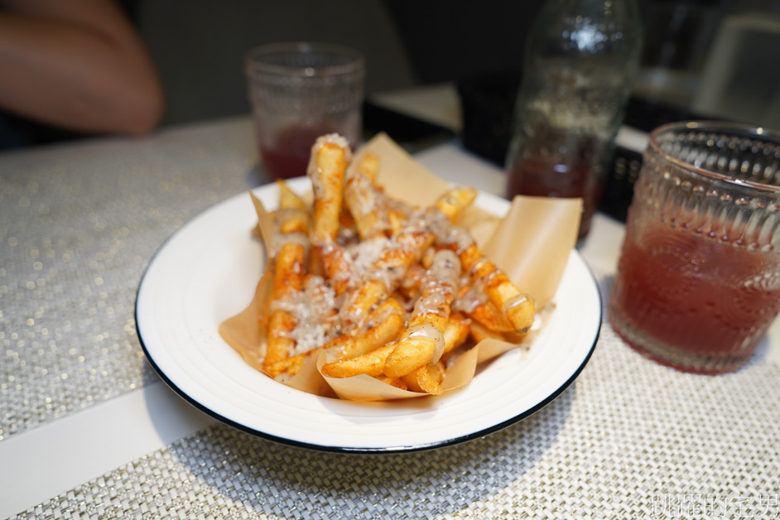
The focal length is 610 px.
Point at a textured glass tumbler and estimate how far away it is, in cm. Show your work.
Position in the image: (303, 100)
Endpoints: (267, 170), (331, 45)
Apparent size = √((331 - 267)² + (170 - 45)²) = 140 px
True size ≈ 10.5 cm
Depth = focal length × true size / apparent size = 610 × 10.5 / 140 = 45.8 cm
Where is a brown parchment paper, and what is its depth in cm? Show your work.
Position in the image: (498, 238)
Endpoints: (234, 347), (580, 213)
Apparent size = √((580 - 234)² + (347 - 213)²) = 371 px
True size ≈ 18.9 cm
Depth = focal length × true size / apparent size = 610 × 18.9 / 371 = 31.1 cm
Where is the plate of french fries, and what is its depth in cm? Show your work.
Position in the image: (371, 307)
Endpoints: (136, 310), (599, 304)
Apparent size = √((599 - 136)² + (310 - 304)²) = 463 px
True size ≈ 21.5 cm
Depth = focal length × true size / apparent size = 610 × 21.5 / 463 = 28.3 cm
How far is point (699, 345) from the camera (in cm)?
31.0
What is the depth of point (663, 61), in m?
0.670
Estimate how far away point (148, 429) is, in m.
0.270
